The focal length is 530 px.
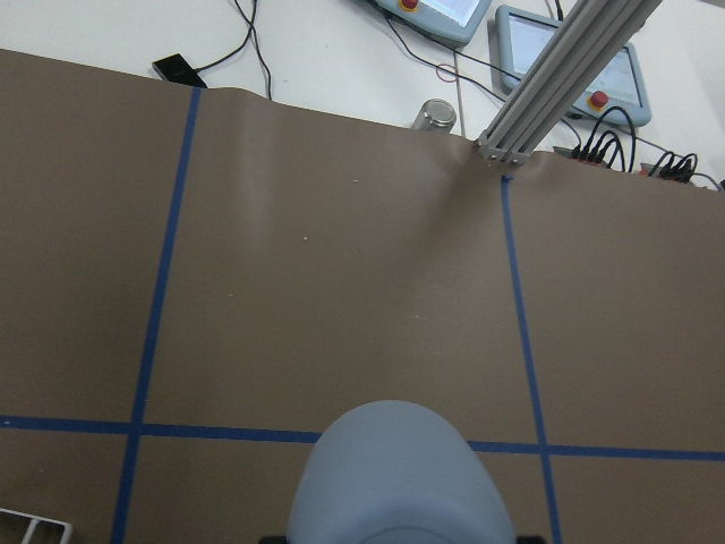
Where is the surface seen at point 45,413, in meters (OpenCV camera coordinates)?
(-0.268, 0.117, 0.443)

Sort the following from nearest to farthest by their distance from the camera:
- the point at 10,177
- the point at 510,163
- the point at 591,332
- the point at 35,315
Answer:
the point at 35,315 → the point at 10,177 → the point at 591,332 → the point at 510,163

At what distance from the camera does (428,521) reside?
0.153 m

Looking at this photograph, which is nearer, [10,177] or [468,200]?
[10,177]

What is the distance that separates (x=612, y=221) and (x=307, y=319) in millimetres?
440

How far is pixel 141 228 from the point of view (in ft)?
1.740

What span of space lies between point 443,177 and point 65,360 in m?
0.457

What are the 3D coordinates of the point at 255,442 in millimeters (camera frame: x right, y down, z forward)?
(-97, 152, 476)

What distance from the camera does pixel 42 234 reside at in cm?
50.3

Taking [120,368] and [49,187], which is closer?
[120,368]

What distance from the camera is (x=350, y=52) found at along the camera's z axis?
838mm

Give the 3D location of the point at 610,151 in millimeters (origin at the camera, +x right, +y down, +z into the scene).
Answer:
(422, -210, 897)

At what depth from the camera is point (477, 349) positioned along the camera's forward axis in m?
0.572

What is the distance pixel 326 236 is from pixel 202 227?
132mm

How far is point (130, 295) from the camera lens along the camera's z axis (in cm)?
50.1

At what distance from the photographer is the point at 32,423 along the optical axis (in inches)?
17.22

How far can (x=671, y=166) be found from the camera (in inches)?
36.11

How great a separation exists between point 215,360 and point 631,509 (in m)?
0.449

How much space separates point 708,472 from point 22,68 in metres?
0.877

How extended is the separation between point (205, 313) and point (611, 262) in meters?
0.501

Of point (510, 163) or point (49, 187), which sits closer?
point (49, 187)

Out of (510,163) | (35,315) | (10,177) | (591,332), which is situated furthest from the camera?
(510,163)

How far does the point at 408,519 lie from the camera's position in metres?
0.152
